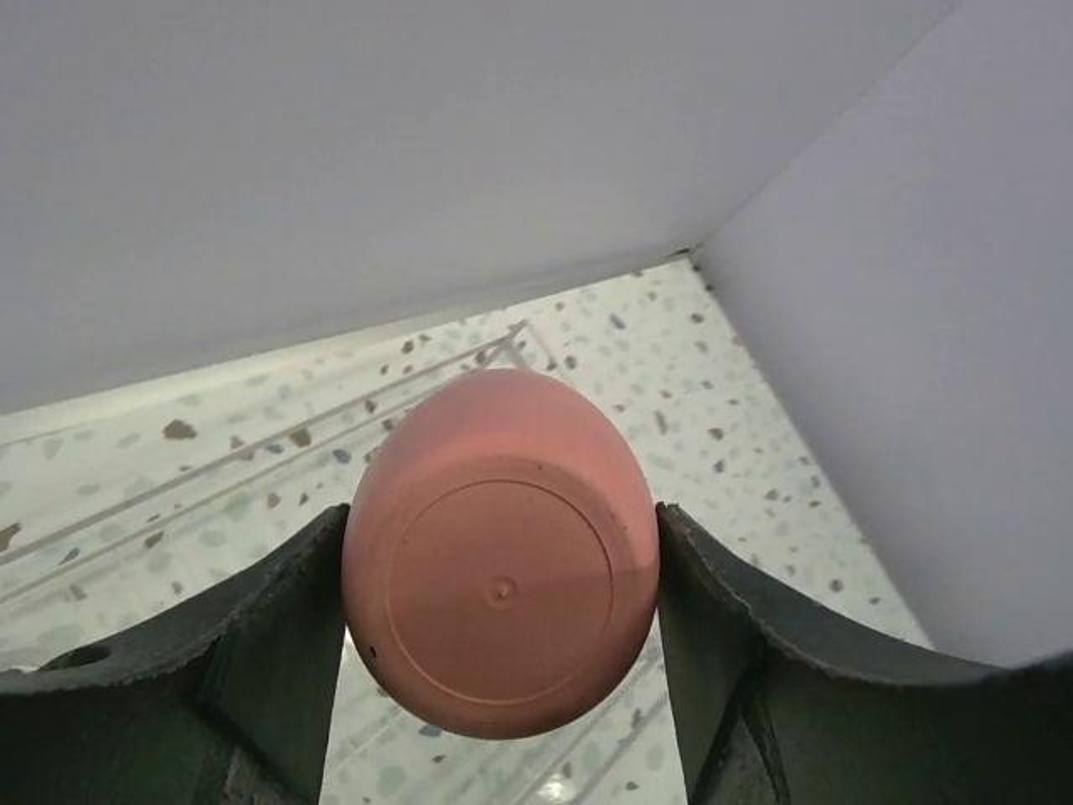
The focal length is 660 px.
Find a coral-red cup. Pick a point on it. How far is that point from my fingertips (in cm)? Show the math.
Where the fingertips would meet: pixel (511, 515), depth ≈ 14.8 cm
Coral-red cup: pixel (500, 549), depth ≈ 10.8 cm
Forward = object depth − fingertip depth = 10.8 − 14.8 = -4.0 cm
Right of the fingertips ≈ 0.0 cm
Down from the fingertips ≈ -0.1 cm
Distance = √(forward² + right² + down²) = √((-4.0)² + 0.0² + (-0.1)²) = 4.0 cm
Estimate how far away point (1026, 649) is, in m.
0.69
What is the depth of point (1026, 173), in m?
0.58
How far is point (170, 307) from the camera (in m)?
0.39
